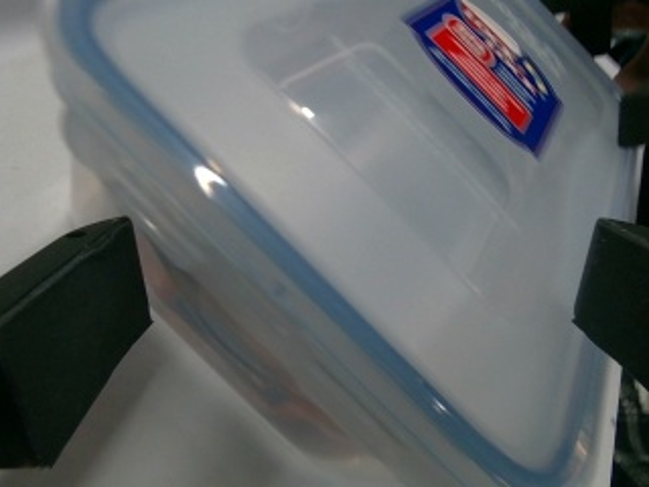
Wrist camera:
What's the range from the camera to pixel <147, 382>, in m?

~0.112 m.

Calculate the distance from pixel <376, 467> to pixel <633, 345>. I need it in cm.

~8.1 cm.

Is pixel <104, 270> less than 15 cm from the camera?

Yes.

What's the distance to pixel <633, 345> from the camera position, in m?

~0.077 m.

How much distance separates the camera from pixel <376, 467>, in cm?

~12.9 cm.

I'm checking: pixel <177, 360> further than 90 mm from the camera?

Yes.

